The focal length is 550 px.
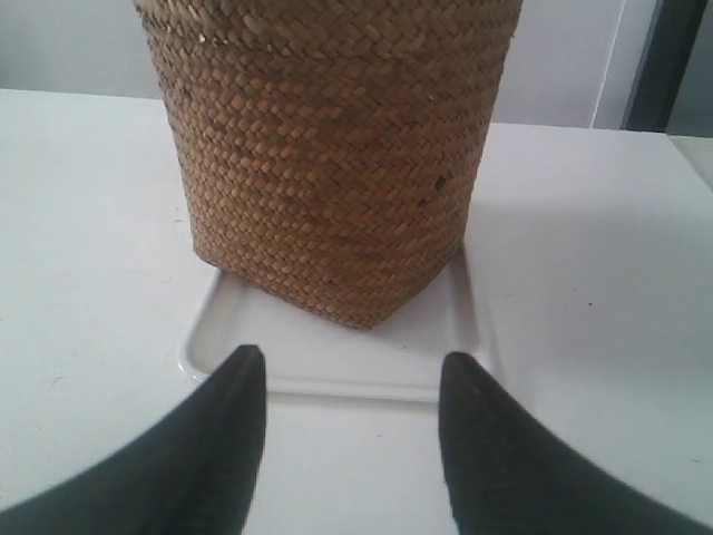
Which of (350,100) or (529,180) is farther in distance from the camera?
(529,180)

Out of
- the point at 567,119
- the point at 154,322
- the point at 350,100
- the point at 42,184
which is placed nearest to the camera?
the point at 350,100

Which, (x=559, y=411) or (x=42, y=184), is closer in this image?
(x=559, y=411)

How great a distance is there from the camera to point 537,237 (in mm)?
456

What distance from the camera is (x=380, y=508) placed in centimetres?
25.5

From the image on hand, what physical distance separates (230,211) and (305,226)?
0.047 meters

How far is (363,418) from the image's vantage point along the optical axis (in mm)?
297

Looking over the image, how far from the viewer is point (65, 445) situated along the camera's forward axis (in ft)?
0.905

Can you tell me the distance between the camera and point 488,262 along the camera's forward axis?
1.392 feet

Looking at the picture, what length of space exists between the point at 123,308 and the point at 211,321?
2.27 inches

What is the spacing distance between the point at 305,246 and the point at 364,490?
0.124 meters

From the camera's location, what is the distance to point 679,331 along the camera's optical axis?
36.1cm

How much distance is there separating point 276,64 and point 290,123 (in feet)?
0.090

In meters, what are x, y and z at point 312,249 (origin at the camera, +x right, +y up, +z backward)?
(-0.023, -0.003, -0.295)

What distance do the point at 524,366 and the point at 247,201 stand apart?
0.191 metres

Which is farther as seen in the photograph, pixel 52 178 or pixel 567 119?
pixel 567 119

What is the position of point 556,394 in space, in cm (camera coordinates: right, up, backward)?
(11.6, -8.6, -31.6)

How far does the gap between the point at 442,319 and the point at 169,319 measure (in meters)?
0.177

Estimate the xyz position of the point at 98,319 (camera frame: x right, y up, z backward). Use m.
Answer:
(-0.162, -0.048, -0.351)

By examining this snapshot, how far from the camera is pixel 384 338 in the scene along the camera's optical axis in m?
0.347

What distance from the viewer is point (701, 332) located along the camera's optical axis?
1.178 ft

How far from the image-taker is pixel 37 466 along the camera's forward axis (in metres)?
0.266

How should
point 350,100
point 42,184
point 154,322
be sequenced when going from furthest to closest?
point 42,184 > point 154,322 > point 350,100
